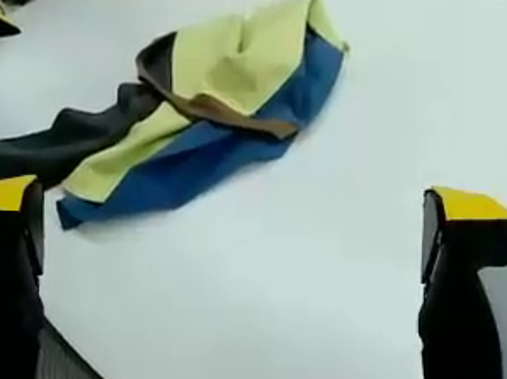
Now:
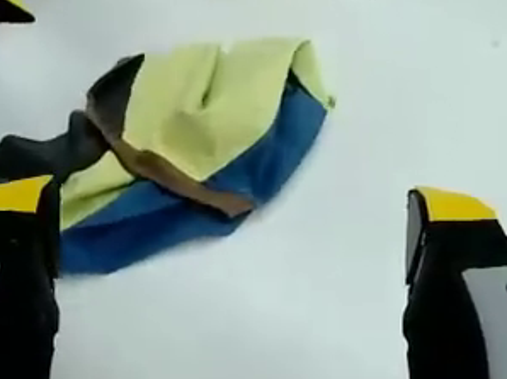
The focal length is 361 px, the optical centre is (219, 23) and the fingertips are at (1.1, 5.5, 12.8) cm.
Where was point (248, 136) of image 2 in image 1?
[282, 71]
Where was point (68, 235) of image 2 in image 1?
[141, 170]
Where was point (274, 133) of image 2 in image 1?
[304, 70]
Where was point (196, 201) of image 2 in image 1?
[249, 128]
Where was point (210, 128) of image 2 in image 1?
[249, 68]
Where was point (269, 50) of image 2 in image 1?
[287, 6]
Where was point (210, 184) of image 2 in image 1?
[257, 116]
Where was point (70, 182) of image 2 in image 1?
[132, 132]
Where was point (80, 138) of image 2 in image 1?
[132, 101]
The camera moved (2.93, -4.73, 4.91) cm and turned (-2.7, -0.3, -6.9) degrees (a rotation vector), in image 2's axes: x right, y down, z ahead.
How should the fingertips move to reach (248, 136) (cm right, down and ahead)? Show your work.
In image 1: (282, 71)
Lens distortion: small
With the camera's turn undone = (282, 71) rotated by (2.7, 0.3, 6.9) degrees = (278, 61)
Parallax in y = 61 - 136 = -75 px
Pixels from centre = 61 - 23 = 38 px
Depth = (focal length × move down - pixels from centre × move ahead) / parallax = (361 × (-4.73) - 38 × 4.91) / (-75) = (-1707.53 - 186.58) / (-75) = -1894.11 / (-75) = 25.3 cm
Right of the camera ≈ 2.1 cm
Down from the camera ≈ 8.2 cm
From the fingertips = (right, down, depth) - fingertips = (2.1, 8.2, 25.3) - (1.1, 5.5, 12.8) = (1.0, 2.7, 12.5) cm
Would closing now pinch that exact spot? no
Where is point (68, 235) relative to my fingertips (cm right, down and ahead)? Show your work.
In image 1: (141, 170)
Lens distortion: too large to triangulate
Depth by eye ≈ 17.2 cm
Right of the camera ≈ -8.9 cm
Down from the camera ≈ 12.5 cm
From the fingertips = (right, down, depth) - fingertips = (-8.9, 12.5, 17.2) - (1.1, 5.5, 12.8) = (-10.0, 7.0, 4.4) cm
Would closing now pinch that exact spot? no
